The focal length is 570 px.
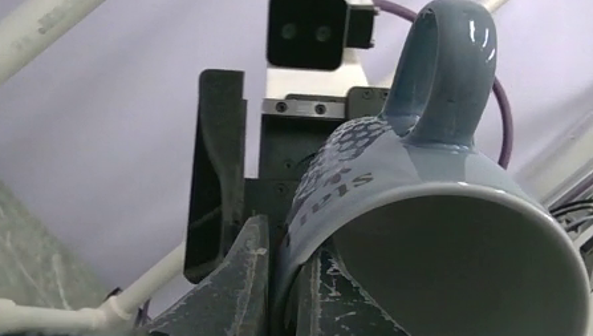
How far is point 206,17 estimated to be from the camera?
0.76m

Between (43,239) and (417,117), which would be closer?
(417,117)

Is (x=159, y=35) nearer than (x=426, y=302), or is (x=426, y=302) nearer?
(x=426, y=302)

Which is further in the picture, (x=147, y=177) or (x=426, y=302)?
(x=147, y=177)

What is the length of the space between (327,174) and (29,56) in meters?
0.24

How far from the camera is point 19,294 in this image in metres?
0.60

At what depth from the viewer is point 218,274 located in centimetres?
10.1

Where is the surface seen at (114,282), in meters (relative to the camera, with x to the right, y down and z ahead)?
(-0.251, 0.158, 0.804)

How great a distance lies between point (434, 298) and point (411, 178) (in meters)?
0.05

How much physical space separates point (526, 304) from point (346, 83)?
0.19 meters

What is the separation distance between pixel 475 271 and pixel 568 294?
2.5cm

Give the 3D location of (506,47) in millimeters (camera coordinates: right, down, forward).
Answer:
(326, -187, 873)

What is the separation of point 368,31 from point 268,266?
0.722 ft

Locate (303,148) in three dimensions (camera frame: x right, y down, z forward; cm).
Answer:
(0.4, -1.0, 29.3)

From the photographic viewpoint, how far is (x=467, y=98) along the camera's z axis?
122mm

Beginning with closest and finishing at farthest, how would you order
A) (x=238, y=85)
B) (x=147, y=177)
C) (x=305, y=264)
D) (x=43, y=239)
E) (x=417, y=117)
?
(x=305, y=264) → (x=417, y=117) → (x=238, y=85) → (x=43, y=239) → (x=147, y=177)

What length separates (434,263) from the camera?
0.500 ft

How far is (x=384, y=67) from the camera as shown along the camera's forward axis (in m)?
0.81

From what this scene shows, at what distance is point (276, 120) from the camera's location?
0.967 ft

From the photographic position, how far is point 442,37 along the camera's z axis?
0.406 feet

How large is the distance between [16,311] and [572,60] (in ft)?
2.81

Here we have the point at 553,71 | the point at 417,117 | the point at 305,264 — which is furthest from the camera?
the point at 553,71

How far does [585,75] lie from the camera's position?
921mm
